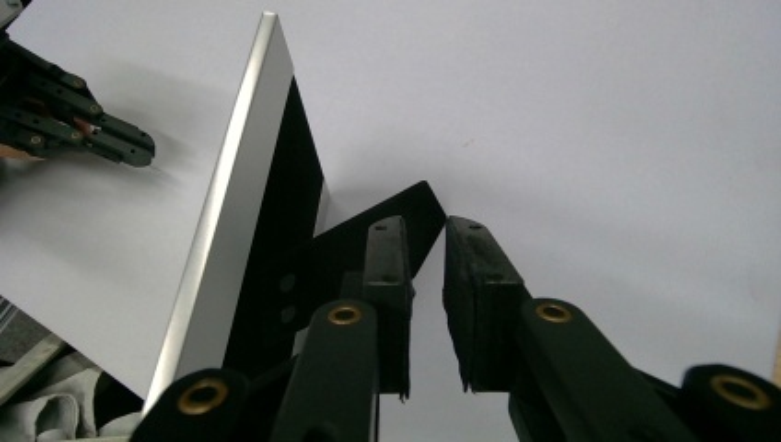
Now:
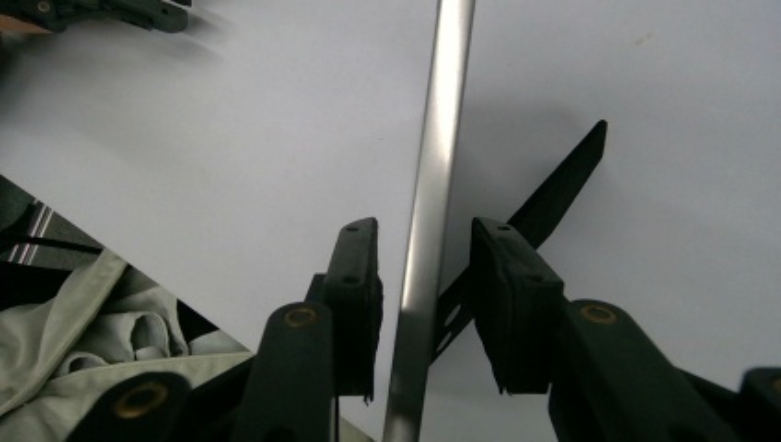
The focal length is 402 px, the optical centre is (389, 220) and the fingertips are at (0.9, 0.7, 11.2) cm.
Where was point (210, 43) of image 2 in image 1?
[175, 174]
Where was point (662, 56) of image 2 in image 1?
[482, 152]
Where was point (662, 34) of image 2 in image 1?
[480, 139]
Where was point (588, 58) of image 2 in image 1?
[435, 154]
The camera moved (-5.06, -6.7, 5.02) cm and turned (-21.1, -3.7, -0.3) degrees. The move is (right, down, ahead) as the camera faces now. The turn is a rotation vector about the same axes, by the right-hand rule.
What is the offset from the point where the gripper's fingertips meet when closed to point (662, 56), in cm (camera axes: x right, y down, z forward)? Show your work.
Match in image 1: (482, 152)
Lens distortion: small
Corrected for the turn = (482, 152) rotated by (21.1, 3.7, 0.3) degrees = (527, -21)
Parallax in x = 527 - 662 = -135 px
Pixels from centre = 527 - 389 = 138 px
Depth = (focal length × move right - pixels from centre × move ahead) / parallax = (402 × (-5.06) - 138 × 5.02) / (-135) = (-2034.12 - 692.76) / (-135) = -2726.88 / (-135) = 20.2 cm
Right of the camera ≈ 13.9 cm
Down from the camera ≈ -8.3 cm
Offset = (right, down, depth) - fingertips = (13.9, -8.3, 20.2) - (0.9, 0.7, 11.2) = (13.0, -9.0, 9.0) cm
Would the fingertips close on that exact spot? no
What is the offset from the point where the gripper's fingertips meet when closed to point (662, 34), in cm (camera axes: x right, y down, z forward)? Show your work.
Match in image 1: (480, 139)
Lens distortion: small
Corrected for the turn = (480, 139) rotated by (21.1, 3.7, 0.3) degrees = (526, -39)
Parallax in x = 526 - 662 = -136 px
Pixels from centre = 526 - 389 = 137 px
Depth = (focal length × move right - pixels from centre × move ahead) / parallax = (402 × (-5.06) - 137 × 5.02) / (-136) = (-2034.12 - 687.74) / (-136) = -2721.86 / (-136) = 20.0 cm
Right of the camera ≈ 13.7 cm
Down from the camera ≈ -9.4 cm
Offset = (right, down, depth) - fingertips = (13.7, -9.4, 20.0) - (0.9, 0.7, 11.2) = (12.8, -10.1, 8.8) cm
Would the fingertips close on that exact spot? no
